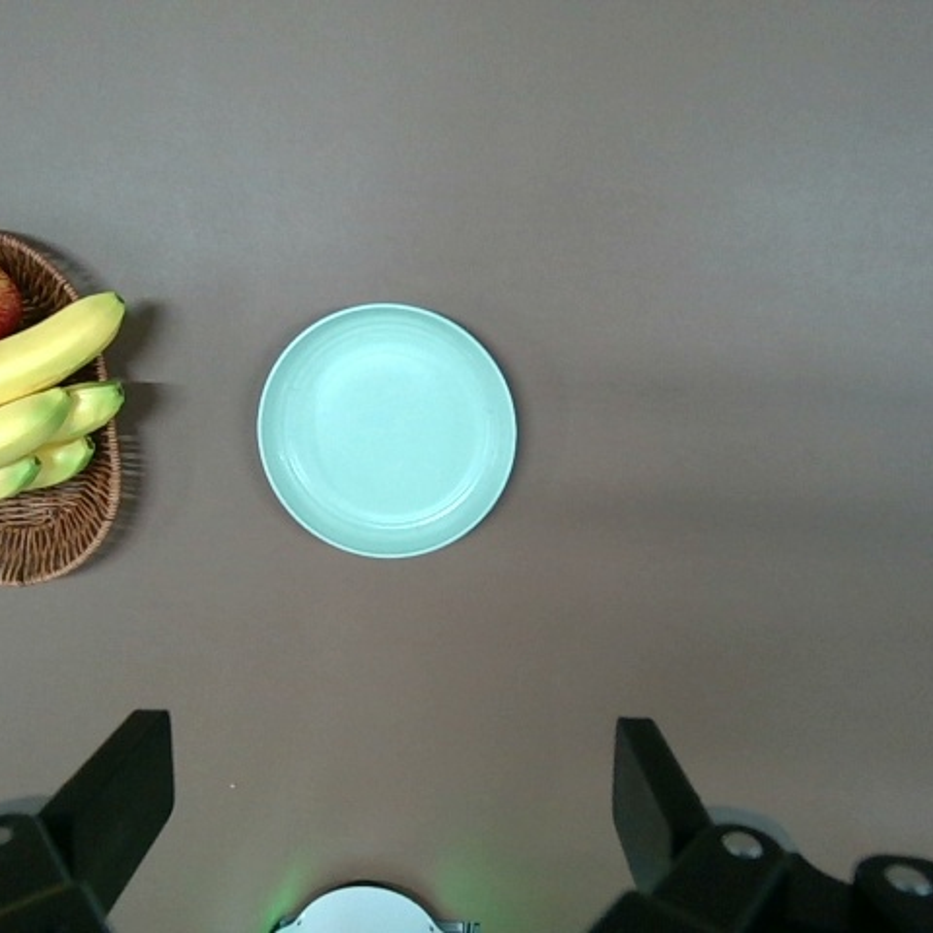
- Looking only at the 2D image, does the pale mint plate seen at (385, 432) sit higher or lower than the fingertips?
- higher
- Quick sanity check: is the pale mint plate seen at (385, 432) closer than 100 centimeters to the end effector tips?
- yes
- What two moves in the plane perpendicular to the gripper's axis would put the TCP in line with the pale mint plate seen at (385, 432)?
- left by 3.5 centimeters; up by 5.7 centimeters
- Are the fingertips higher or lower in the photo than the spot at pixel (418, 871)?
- higher
